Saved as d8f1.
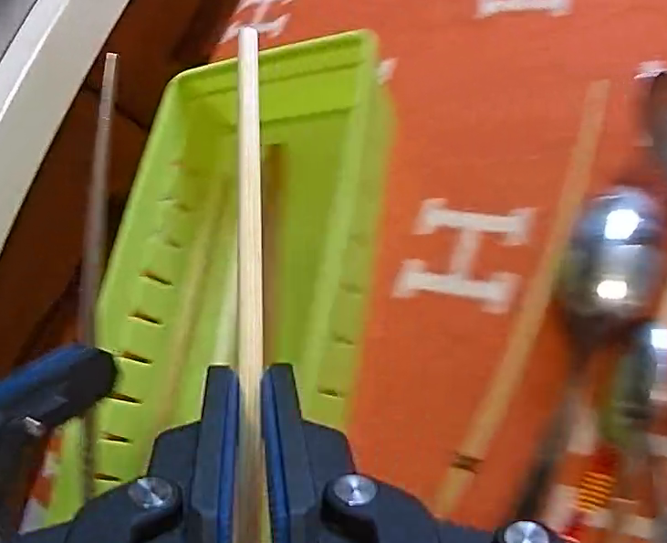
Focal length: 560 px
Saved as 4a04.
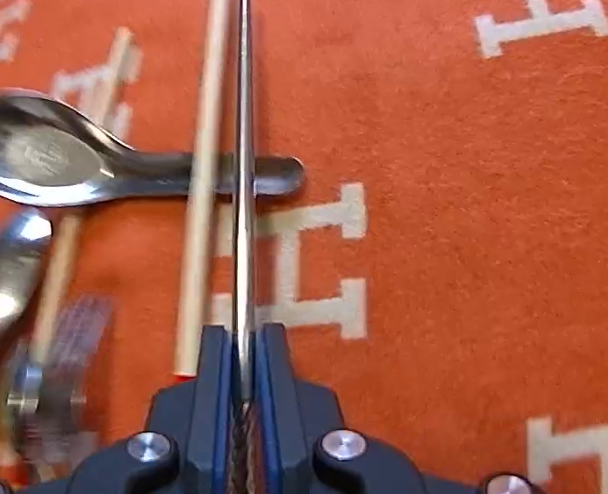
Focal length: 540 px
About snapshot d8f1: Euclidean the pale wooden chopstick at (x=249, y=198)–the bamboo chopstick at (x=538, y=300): 11.7 centimeters
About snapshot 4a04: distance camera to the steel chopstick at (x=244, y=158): 15.0 centimeters
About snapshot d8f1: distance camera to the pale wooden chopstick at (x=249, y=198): 15.4 centimeters
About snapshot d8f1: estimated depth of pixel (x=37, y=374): 16.1 centimeters
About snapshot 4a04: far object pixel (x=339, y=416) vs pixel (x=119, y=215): pixel (x=119, y=215)
